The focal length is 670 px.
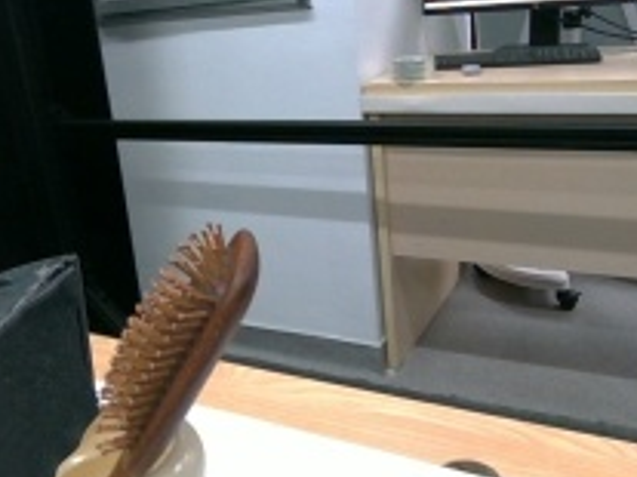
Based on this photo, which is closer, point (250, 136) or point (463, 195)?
point (250, 136)

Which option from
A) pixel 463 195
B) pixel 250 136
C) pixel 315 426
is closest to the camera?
pixel 315 426

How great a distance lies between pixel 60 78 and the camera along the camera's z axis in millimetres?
1541

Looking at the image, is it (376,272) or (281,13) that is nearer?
(281,13)

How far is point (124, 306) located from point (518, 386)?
3.261 feet

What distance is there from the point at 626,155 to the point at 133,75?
118.9 cm

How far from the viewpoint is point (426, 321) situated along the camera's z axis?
1.888m

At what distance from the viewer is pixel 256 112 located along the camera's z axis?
5.223 ft

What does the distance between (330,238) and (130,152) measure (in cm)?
62.1

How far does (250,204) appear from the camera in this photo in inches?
67.57

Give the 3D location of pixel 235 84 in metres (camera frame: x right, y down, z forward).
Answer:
(-0.196, -0.366, 1.596)

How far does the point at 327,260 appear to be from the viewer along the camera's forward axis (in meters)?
1.675

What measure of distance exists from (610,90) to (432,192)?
44.8cm

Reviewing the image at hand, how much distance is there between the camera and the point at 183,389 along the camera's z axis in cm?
30.2

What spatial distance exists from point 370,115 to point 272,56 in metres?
0.271

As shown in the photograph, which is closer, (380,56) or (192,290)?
(192,290)

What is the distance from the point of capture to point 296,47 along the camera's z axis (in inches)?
58.93

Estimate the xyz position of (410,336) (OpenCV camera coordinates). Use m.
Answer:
(0.247, 0.263, 1.782)

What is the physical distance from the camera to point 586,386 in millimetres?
1548

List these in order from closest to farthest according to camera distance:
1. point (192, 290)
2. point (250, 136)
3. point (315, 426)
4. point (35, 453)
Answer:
point (35, 453) → point (192, 290) → point (315, 426) → point (250, 136)

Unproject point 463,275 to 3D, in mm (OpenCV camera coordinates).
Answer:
(478, 121, 2193)

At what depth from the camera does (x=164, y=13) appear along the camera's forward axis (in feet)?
5.342

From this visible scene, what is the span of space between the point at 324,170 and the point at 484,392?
25.53 inches
